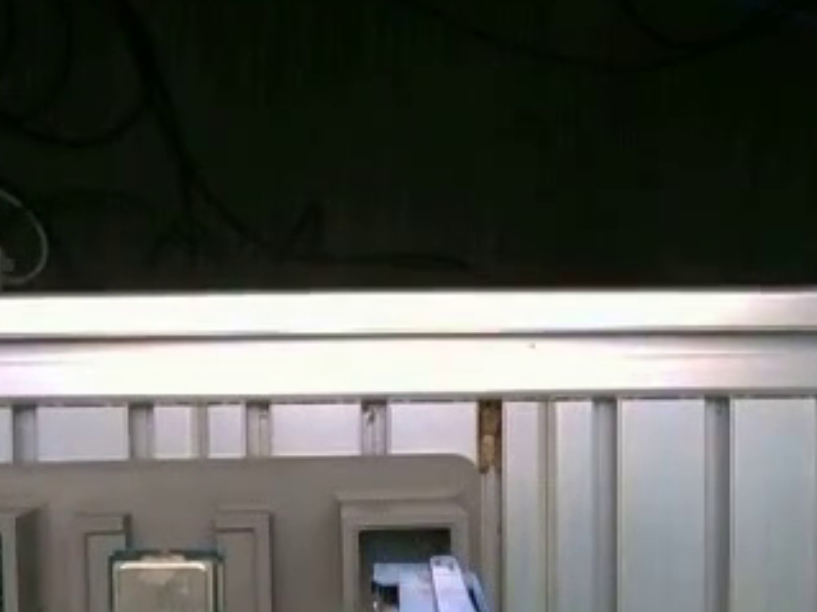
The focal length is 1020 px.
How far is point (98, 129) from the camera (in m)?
1.17
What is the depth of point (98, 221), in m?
1.17
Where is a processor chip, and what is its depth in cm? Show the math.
Position in the image: (167, 592)
Opposite edges: (113, 608), (218, 608)
Size in pixels = 218 − 113 = 105 px
True size ≈ 3.4 cm
Distance = focal length × true size / size in pixels = 1020 × 3.4 / 105 = 33.0 cm
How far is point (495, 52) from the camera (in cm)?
118.0
